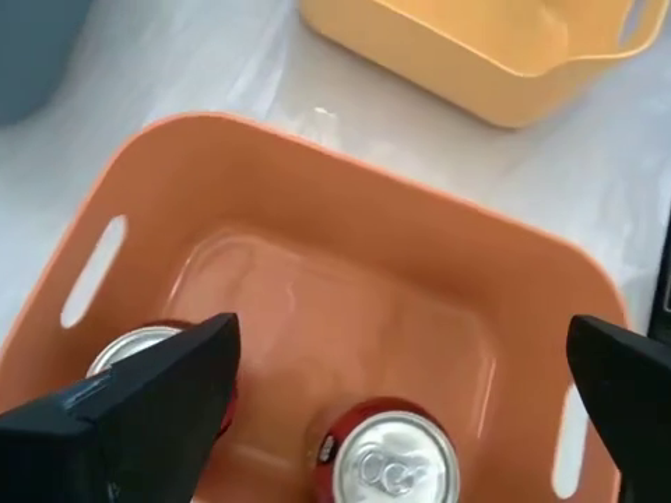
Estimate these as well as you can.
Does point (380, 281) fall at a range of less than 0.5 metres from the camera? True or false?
true
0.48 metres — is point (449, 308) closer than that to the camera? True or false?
true
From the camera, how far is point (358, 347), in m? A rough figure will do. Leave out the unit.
0.33
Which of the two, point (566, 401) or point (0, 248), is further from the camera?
point (0, 248)
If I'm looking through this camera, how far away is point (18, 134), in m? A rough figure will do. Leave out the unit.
0.35
